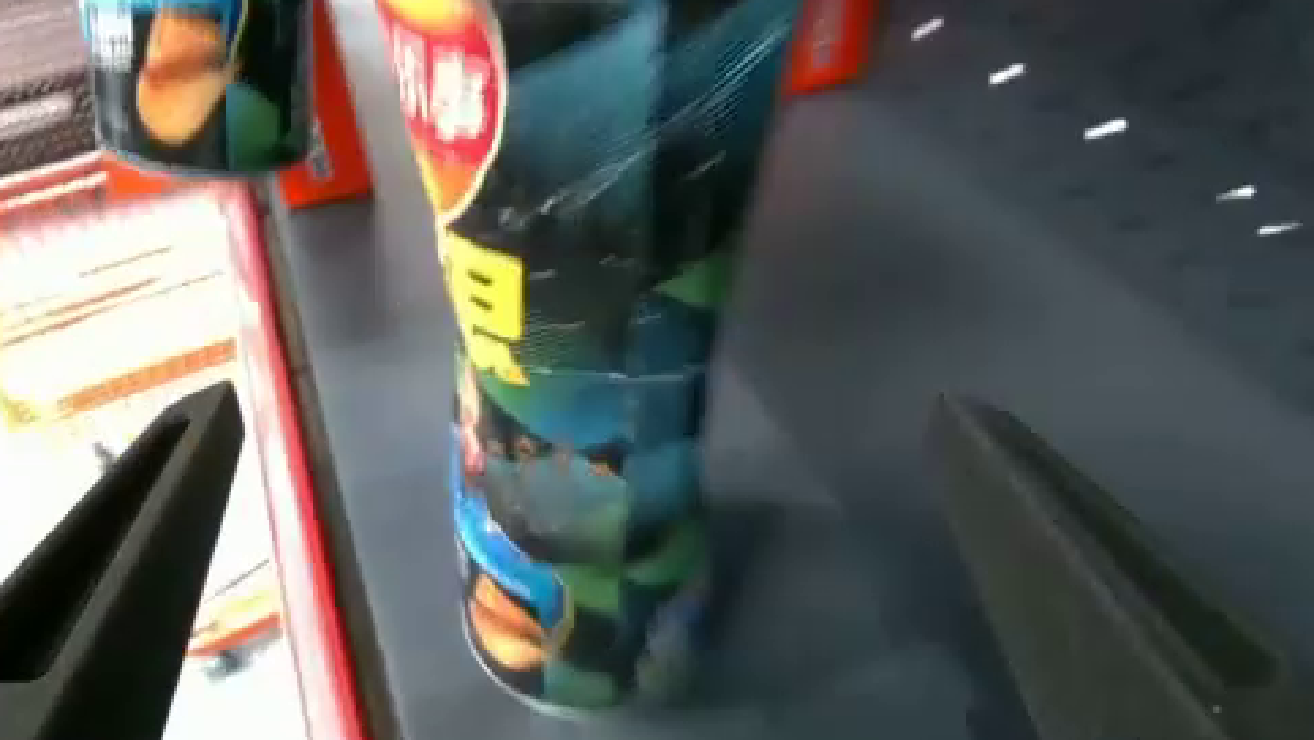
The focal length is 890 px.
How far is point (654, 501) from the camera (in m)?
0.175
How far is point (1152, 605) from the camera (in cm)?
8.7
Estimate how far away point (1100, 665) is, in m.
0.087
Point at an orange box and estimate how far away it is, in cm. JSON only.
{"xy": [836, 25], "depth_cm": 39.5}
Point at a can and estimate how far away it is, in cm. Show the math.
Pixel: (194, 17)
Endpoints: (91, 65), (308, 65)
Apparent size = 308 - 91 = 217 px
Real size: about 6.0 cm
Depth = focal length * real size / apparent size = 890 * 6.0 / 217 = 24.6 cm
